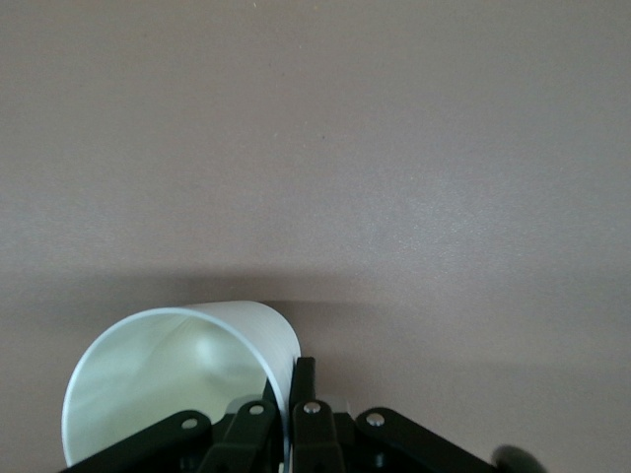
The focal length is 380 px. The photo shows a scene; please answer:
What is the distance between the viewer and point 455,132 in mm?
209

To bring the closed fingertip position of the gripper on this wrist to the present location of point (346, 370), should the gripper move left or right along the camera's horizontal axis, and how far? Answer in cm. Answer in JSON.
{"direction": "right", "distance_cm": 2.6}

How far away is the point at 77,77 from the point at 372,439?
23.9 centimetres

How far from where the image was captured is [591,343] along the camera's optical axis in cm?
20.1

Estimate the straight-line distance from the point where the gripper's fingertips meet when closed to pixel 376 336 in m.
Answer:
0.06

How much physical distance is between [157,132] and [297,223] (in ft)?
0.31

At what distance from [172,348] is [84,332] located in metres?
0.06

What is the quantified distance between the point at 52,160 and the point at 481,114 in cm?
24.1

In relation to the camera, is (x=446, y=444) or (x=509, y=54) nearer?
(x=446, y=444)

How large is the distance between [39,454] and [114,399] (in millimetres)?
101

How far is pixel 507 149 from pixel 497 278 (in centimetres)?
7.1

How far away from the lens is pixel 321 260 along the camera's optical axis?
0.678 feet

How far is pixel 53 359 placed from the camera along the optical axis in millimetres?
207

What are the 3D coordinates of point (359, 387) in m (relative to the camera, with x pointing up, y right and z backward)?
(-0.080, 0.022, -0.202)

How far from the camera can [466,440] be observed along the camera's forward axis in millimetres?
199

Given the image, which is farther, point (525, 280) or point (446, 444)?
point (525, 280)

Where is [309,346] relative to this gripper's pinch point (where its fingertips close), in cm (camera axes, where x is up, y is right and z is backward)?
(0.2, 0.6, -4.0)

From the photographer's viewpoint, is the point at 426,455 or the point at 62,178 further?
the point at 62,178

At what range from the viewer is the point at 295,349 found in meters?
0.18

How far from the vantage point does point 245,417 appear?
4.47 inches

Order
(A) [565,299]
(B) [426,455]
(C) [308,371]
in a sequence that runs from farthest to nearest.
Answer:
(A) [565,299] > (C) [308,371] > (B) [426,455]

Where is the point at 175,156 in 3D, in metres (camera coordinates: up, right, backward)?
(0.046, -0.080, -0.212)

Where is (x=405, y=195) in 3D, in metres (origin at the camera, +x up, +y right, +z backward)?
(0.023, 0.048, -0.208)

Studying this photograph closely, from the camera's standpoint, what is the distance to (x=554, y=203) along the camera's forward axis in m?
0.21

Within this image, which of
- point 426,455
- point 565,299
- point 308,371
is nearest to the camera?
point 426,455

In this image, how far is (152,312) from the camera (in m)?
0.13

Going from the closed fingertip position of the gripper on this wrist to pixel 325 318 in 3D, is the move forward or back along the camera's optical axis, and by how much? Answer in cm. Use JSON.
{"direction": "forward", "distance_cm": 4.1}
